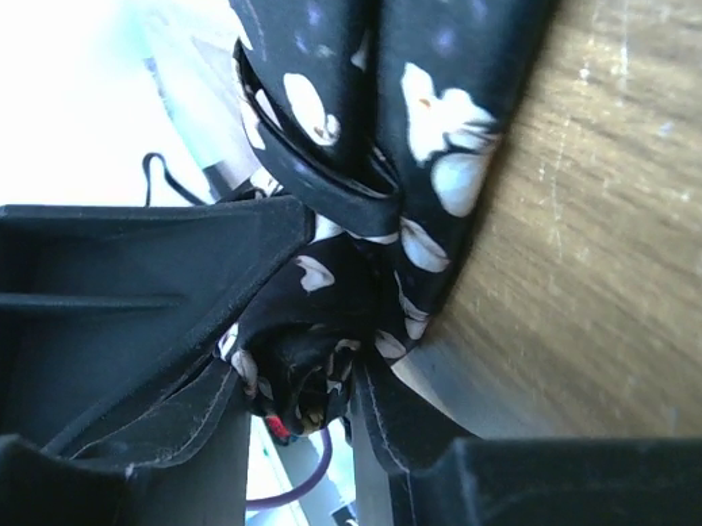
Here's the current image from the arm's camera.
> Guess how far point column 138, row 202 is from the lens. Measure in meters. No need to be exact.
roughly 0.59m
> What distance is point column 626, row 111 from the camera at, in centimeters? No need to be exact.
roughly 5cm
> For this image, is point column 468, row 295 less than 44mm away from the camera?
no
